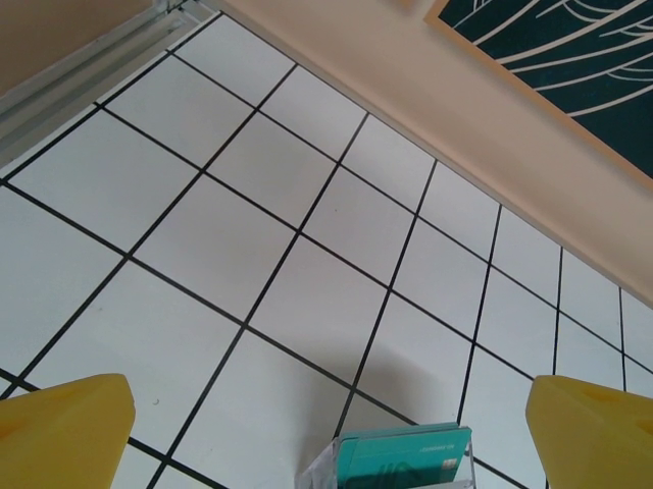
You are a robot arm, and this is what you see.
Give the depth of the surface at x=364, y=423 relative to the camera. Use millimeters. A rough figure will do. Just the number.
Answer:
310
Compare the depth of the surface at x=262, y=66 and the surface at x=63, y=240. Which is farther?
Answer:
surface at x=262, y=66
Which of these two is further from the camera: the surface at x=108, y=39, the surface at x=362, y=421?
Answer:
surface at x=108, y=39
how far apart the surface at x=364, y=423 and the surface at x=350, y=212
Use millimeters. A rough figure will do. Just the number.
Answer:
191
